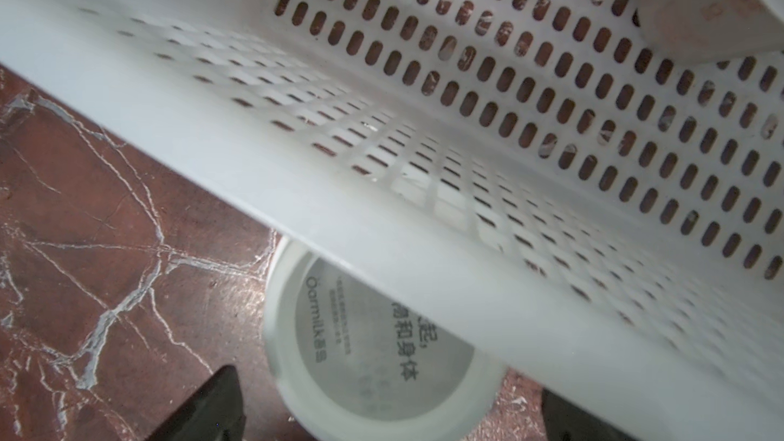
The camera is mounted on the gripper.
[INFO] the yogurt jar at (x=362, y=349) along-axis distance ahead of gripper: 1.2 cm
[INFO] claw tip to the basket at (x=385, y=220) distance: 5.2 cm
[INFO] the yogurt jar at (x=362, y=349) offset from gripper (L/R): 0.9 cm left
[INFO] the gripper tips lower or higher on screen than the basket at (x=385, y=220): lower
